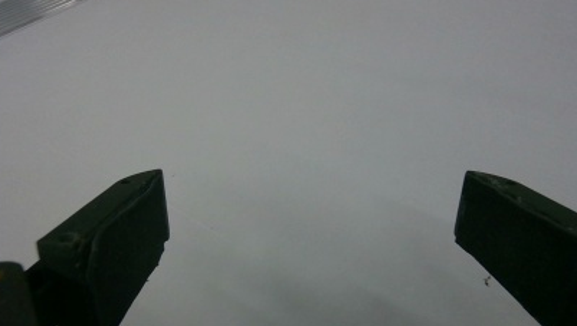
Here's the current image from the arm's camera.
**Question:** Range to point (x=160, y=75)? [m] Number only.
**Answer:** 0.235

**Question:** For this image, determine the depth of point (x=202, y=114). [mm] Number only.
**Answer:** 201

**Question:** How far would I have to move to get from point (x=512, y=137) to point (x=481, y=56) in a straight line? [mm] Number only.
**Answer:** 80

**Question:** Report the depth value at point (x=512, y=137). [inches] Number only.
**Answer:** 6.6

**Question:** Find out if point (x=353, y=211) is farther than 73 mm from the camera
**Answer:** Yes

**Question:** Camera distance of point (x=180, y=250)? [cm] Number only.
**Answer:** 13.9

